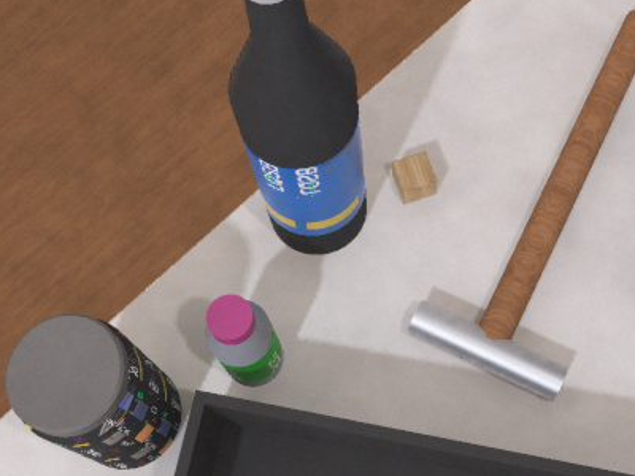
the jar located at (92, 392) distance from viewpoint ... 51.5 centimetres
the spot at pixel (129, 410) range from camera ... 53.3 centimetres
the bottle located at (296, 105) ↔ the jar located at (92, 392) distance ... 20.1 centimetres
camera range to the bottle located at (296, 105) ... 49.8 centimetres
